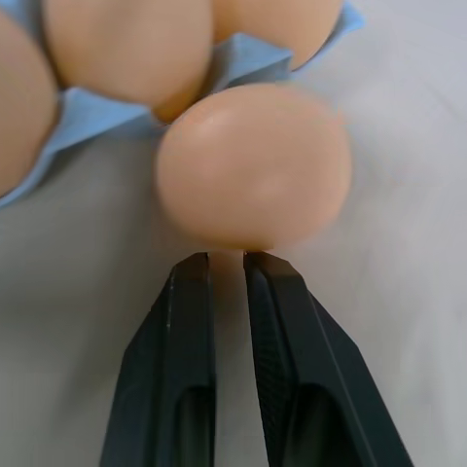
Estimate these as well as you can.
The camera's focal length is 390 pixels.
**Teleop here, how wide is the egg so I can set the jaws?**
0.047 m.

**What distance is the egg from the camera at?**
0.080 m.

